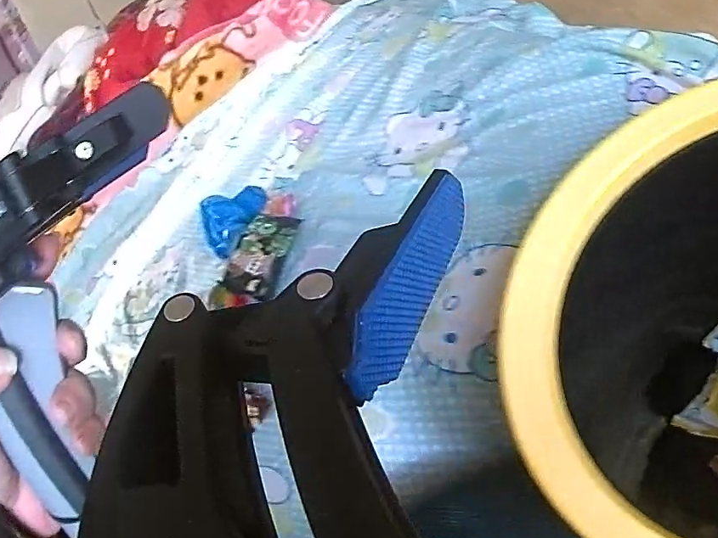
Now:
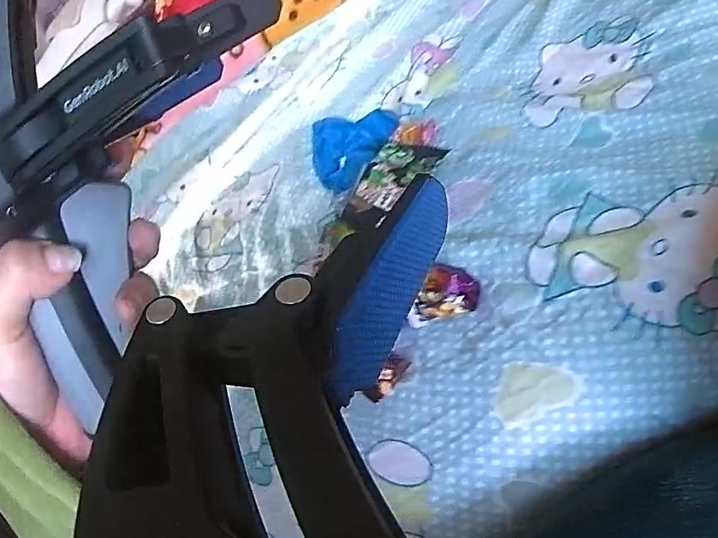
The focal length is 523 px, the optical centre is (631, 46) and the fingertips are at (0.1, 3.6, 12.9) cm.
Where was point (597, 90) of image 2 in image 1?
[425, 158]
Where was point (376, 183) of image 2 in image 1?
[247, 252]
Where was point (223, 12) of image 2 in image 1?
[104, 128]
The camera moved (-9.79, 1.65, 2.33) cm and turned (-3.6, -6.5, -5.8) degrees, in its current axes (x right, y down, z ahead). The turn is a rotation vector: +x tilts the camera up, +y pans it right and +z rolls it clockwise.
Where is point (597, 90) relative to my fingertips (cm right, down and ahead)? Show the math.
Same point in image 1: (425, 158)
Lens distortion: too large to triangulate
Depth ~ 37.7 cm
Right of the camera = (x - centre x) * depth / focal length = (597 - 631) * 37.7 / 523 = -2.5 cm
Down from the camera = (y - centre y) * depth / focal length = (90 - 46) * 37.7 / 523 = 3.2 cm
From the fingertips = (right, down, depth) - fingertips = (-2.5, 3.2, 37.7) - (0.1, 3.6, 12.9) = (-2.6, -0.4, 24.8) cm
Between the fingers? no
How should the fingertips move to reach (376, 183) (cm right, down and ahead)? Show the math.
Same point in image 1: (247, 252)
Lens distortion: too large to triangulate
Depth ~ 30.2 cm
Right of the camera ~ -16.6 cm
Down from the camera ~ 9.0 cm
From the fingertips = (right, down, depth) - fingertips = (-16.6, 9.0, 30.2) - (0.1, 3.6, 12.9) = (-16.7, 5.4, 17.3) cm
Between the fingers? no
